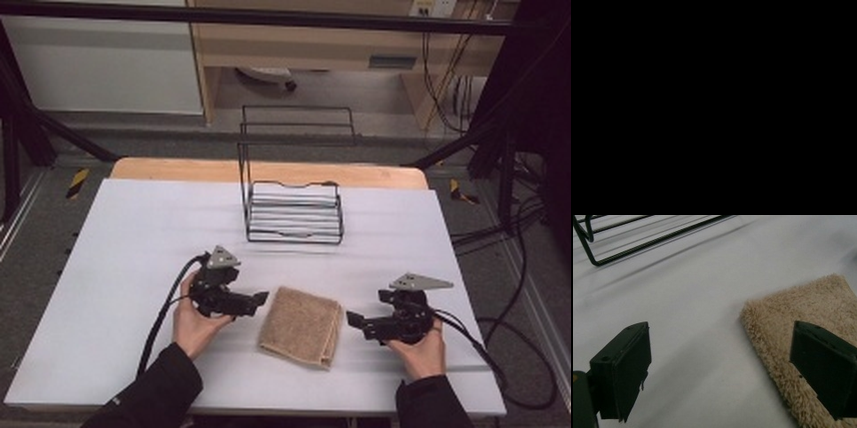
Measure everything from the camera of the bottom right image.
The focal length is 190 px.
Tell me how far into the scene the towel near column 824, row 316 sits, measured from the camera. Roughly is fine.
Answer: The depth is 17 cm.
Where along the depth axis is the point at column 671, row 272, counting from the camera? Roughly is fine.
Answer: Approximately 19 cm.
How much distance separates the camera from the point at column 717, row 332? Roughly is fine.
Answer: Maybe 16 cm.
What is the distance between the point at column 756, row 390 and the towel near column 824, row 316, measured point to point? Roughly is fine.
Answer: Somewhere around 9 cm.
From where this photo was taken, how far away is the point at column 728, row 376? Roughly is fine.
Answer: The camera is 14 cm from the point at column 728, row 376.
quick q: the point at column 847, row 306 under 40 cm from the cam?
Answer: yes
